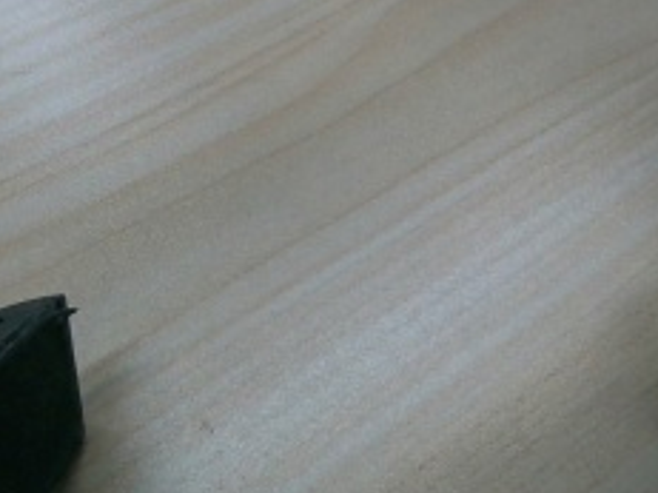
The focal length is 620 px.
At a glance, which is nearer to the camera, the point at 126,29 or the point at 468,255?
the point at 468,255

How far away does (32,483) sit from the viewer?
0.072m

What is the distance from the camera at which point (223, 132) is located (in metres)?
0.126

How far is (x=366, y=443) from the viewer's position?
0.095m

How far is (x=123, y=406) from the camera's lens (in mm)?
98

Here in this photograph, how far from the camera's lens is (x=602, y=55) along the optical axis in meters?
0.137

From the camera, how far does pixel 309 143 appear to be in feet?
0.409

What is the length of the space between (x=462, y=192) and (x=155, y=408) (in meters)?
0.068

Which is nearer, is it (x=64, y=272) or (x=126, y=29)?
(x=64, y=272)

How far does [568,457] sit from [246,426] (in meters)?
0.050

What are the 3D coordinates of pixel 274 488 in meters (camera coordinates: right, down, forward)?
(-0.008, 0.037, 0.092)

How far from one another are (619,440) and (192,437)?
0.220ft

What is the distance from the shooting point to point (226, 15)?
0.143 meters

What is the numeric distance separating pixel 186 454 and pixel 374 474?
0.096 ft

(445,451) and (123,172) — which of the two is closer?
(445,451)

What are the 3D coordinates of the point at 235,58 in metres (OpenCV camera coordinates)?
(-0.020, -0.041, 0.136)

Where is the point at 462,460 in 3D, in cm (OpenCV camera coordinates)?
(2.1, 3.3, 9.4)

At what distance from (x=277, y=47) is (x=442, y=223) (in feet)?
0.184

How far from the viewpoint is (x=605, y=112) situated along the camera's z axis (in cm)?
12.9

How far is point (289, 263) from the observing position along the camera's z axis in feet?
0.365

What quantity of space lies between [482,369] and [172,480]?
52 millimetres
